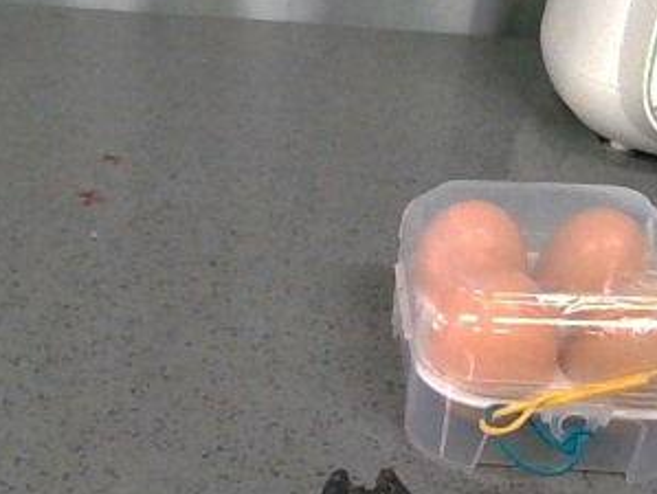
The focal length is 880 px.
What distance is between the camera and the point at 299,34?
74.0cm

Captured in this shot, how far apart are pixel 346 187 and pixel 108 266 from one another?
0.147 meters

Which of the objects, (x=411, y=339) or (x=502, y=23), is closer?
(x=411, y=339)

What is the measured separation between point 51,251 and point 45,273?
20 mm

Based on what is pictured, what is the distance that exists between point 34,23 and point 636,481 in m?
0.596

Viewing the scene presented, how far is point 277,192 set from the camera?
18.43 inches

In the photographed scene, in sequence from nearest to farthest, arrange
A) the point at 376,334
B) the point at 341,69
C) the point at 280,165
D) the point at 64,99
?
the point at 376,334 → the point at 280,165 → the point at 64,99 → the point at 341,69

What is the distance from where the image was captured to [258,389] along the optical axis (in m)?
0.321

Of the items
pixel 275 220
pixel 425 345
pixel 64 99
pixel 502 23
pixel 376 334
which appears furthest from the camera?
pixel 502 23

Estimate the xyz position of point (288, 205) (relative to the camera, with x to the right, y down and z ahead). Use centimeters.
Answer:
(-2.1, -2.1, 45.6)

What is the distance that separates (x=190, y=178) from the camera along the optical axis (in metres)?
0.473

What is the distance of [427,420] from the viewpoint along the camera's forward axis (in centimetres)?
29.3

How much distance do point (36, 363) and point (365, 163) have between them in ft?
0.813

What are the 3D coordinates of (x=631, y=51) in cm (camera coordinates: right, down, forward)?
(16.3, -10.4, 49.3)

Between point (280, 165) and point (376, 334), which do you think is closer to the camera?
point (376, 334)

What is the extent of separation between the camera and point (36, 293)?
0.363 m

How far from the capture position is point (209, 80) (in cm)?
62.4

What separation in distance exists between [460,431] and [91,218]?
0.225 metres

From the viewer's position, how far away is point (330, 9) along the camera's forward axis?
742mm

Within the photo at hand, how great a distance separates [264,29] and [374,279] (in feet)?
1.329

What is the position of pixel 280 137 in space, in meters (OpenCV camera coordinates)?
(-0.030, -0.066, 0.537)

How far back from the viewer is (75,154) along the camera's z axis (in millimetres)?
490

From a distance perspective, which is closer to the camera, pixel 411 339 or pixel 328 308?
pixel 411 339
